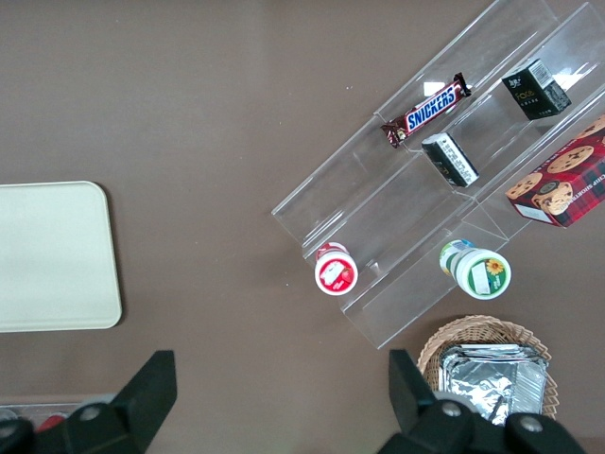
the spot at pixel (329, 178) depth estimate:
617mm
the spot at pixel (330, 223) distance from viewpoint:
629mm
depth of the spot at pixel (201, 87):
596mm
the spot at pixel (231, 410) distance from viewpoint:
689mm
